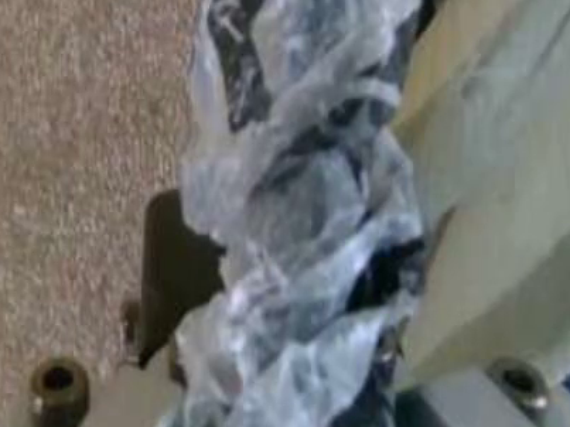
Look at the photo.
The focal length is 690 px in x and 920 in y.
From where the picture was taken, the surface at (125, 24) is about 32.6 cm away.
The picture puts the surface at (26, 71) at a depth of 31.5 cm.
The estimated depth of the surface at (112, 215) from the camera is 32.0 cm.
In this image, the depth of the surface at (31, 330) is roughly 30.9 cm.
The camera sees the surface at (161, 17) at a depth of 33.0 cm.
